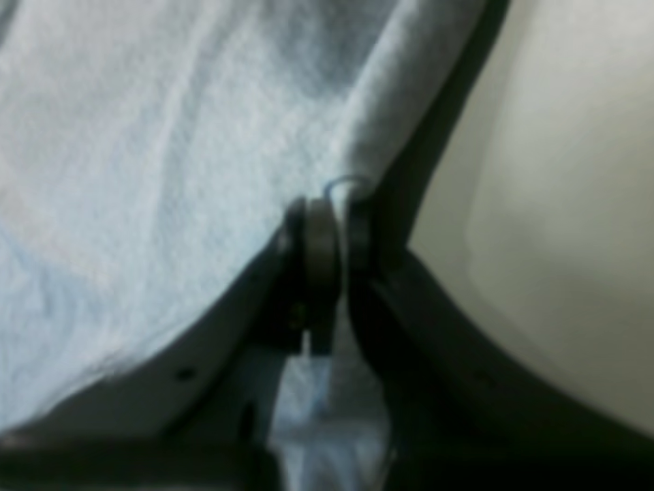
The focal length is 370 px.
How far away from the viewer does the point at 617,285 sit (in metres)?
0.08

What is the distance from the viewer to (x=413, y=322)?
0.07m

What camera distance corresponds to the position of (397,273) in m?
0.08

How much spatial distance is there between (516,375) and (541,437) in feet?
0.04

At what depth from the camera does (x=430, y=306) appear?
2.89 inches

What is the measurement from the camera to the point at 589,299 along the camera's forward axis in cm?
8.5

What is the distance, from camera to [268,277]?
8.4 centimetres

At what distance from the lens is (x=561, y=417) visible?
0.05 m

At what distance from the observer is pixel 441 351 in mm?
63

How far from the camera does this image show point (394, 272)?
8.3 cm

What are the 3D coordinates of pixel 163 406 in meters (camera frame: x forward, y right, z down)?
(0.053, -0.023, 0.023)

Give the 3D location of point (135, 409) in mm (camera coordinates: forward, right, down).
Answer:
(53, -27, 23)

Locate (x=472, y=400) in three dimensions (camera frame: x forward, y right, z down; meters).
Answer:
(0.054, 0.021, 0.023)
